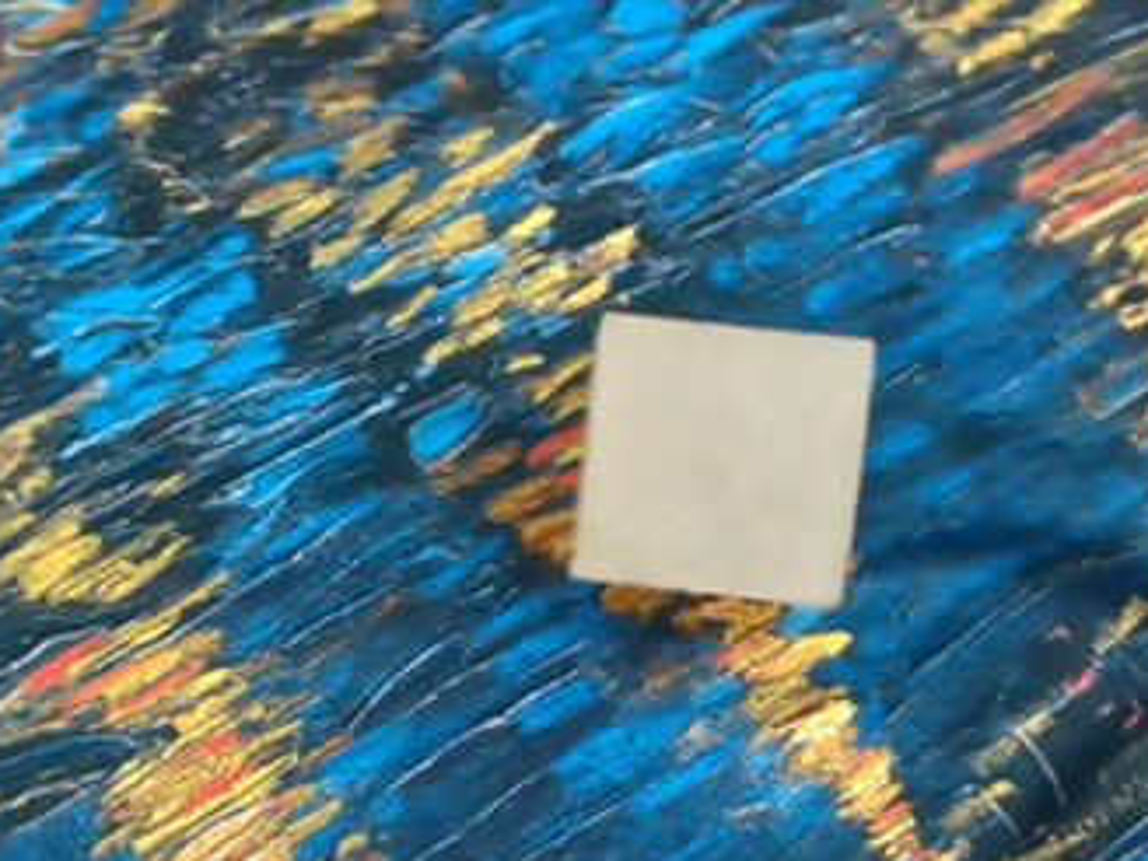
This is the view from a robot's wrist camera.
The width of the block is 6 cm.
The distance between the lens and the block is 34 cm.
